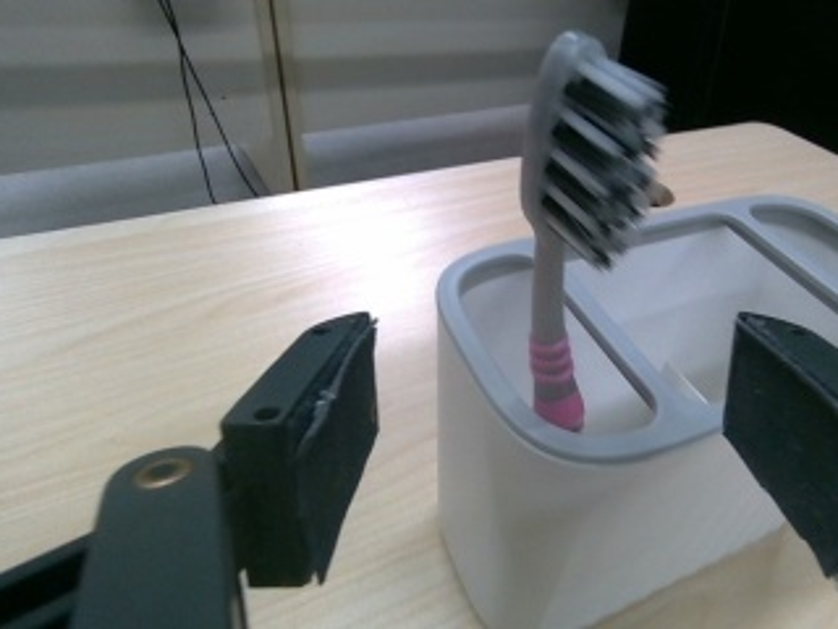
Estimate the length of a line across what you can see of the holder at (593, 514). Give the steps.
True size ~ 12.3 cm
Opposite edges: (662, 216), (728, 552)
Apparent size = sqrt((728 - 662)**2 + (552 - 216)**2) = 342 px
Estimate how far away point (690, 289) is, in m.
0.218
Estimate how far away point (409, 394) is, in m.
0.267
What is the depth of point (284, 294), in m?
0.312
